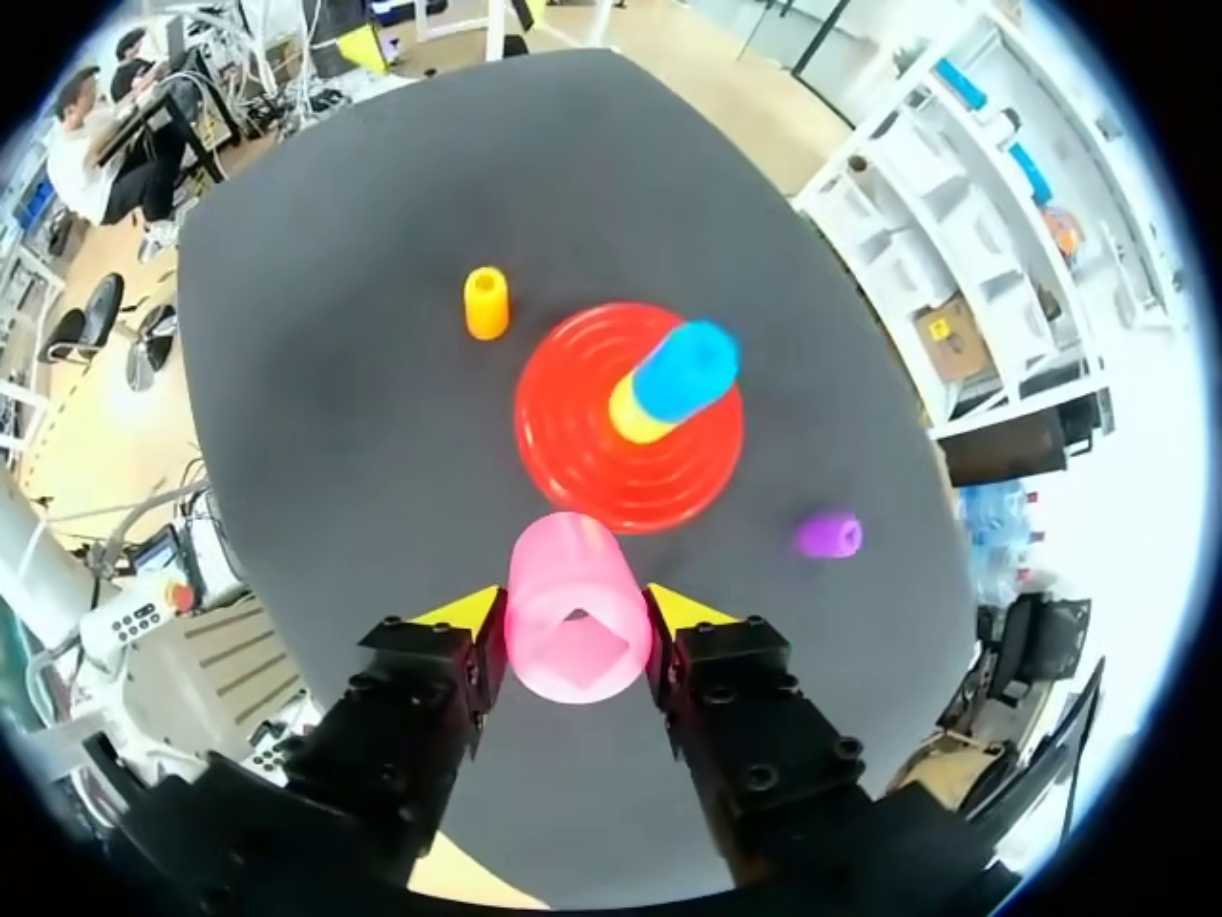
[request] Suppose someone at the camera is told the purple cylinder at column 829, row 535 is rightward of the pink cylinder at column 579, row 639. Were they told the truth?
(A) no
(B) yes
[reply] B
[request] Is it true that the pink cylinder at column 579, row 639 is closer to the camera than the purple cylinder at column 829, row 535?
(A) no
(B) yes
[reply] B
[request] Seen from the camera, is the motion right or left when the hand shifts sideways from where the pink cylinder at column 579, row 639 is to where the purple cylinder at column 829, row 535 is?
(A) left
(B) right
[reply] B
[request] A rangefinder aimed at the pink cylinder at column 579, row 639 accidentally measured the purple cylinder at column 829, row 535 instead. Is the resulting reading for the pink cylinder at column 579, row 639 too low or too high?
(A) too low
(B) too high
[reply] B
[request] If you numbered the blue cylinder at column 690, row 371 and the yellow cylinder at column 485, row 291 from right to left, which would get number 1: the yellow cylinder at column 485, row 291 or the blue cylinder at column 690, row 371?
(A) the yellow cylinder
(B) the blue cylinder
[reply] B
